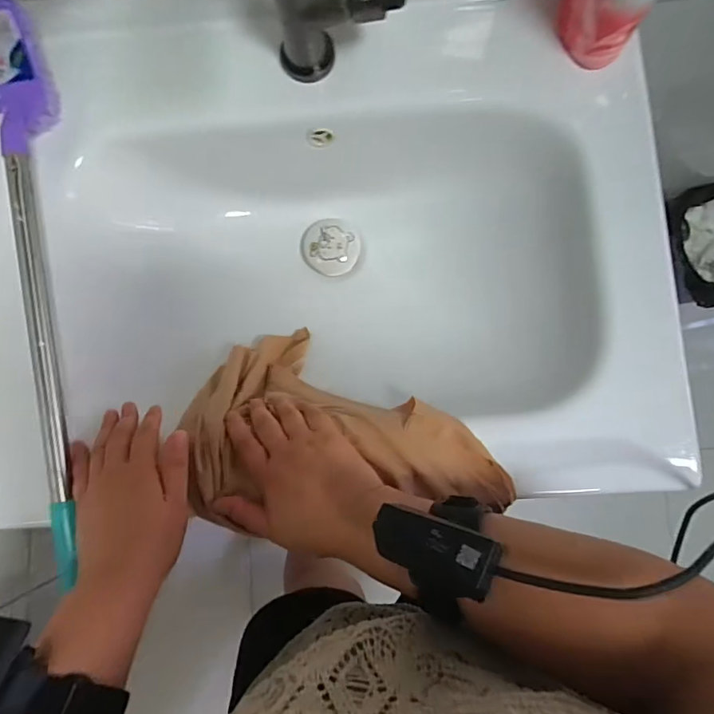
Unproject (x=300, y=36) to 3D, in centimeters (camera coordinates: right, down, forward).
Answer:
(-5.0, -28.1, 42.6)

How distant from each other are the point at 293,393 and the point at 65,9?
0.416m

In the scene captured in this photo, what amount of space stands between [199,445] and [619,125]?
1.639ft

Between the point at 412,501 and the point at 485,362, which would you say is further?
the point at 485,362

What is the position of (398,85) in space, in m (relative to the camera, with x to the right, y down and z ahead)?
(0.044, -0.291, 0.523)

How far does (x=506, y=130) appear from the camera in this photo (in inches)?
20.19

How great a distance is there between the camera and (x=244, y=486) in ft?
1.364

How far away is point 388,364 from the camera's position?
606 millimetres

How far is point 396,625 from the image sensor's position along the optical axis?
1.024 feet

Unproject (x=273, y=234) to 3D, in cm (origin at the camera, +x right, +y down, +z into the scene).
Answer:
(-9.7, -14.2, 56.9)

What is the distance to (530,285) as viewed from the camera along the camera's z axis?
510mm

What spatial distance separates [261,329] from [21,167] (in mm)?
273

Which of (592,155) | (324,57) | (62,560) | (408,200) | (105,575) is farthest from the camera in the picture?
(408,200)

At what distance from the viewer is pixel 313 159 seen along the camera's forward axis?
548mm

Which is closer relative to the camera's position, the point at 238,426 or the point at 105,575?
the point at 105,575

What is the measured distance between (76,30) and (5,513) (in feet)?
1.454

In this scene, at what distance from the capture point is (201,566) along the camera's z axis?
84.4cm

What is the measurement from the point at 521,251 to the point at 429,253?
0.107 metres

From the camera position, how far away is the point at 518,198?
1.683 ft

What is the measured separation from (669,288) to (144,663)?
2.774 ft

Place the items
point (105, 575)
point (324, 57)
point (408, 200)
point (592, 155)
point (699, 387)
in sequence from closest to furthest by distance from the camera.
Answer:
1. point (105, 575)
2. point (324, 57)
3. point (592, 155)
4. point (408, 200)
5. point (699, 387)

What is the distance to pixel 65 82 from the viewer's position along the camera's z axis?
46.2 cm

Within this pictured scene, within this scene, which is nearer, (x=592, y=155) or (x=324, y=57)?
(x=324, y=57)
